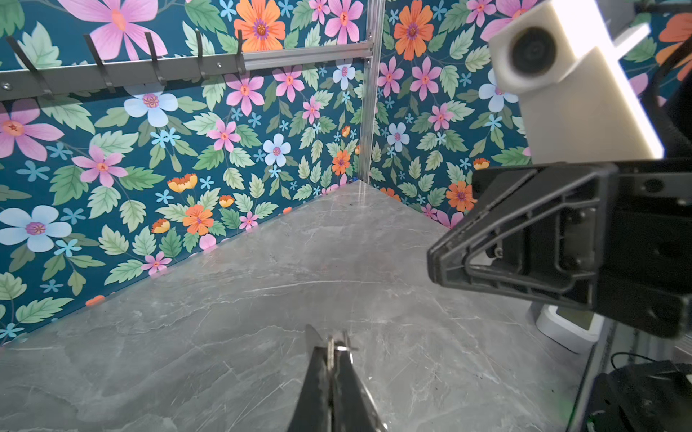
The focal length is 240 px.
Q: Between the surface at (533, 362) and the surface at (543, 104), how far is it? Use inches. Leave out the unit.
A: 18.9
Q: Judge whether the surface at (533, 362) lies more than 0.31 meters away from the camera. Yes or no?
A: yes
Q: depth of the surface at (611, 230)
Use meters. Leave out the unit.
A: 0.109
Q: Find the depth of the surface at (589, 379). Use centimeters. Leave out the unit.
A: 39.8
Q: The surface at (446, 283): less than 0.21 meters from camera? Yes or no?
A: yes
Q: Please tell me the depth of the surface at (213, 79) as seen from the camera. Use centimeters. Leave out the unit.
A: 52.3
